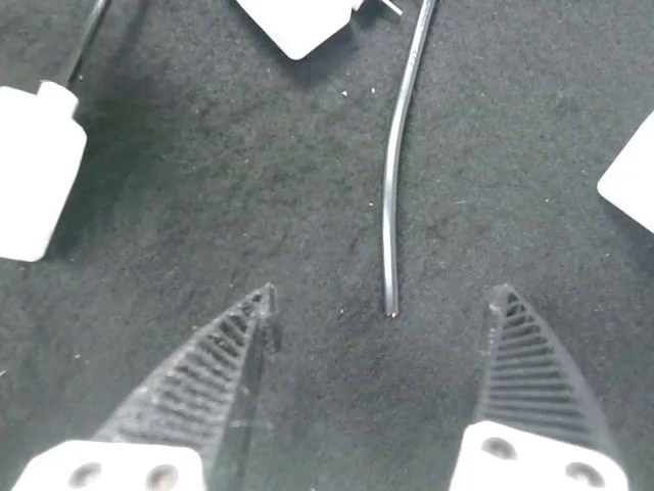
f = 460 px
**Give me the depth of point (294, 103).
A) 17 centimetres
B) 10 centimetres**
A)

**How far into the scene is point (245, 27), counting from the camera?
A) 38 centimetres
B) 17 centimetres**
B)

**Taking depth into account, what's the distance between point (124, 385) and point (354, 232)?
A) 9 centimetres
B) 16 centimetres
C) 5 centimetres
D) 3 centimetres**
A)

